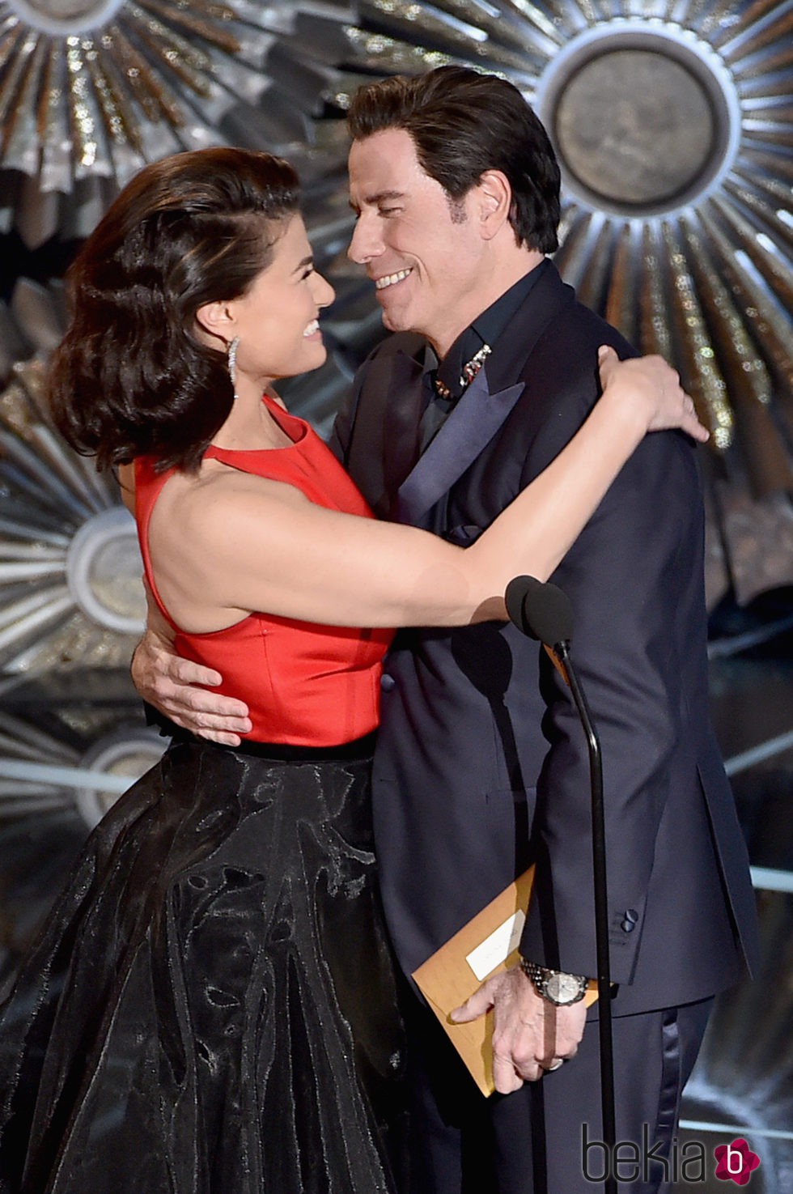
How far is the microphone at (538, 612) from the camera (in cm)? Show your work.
Edge pixels: (534, 578), (535, 641)
Physical size parallel to the image plane ≈ 5.7 cm
Size in pixels = √((535 − 534)² + (641 − 578)²) = 63 px
Focal length ≈ 6280 px
Distance = focal length × physical size / size in pixels = 6280 × 5.7 / 63 = 568.2 cm
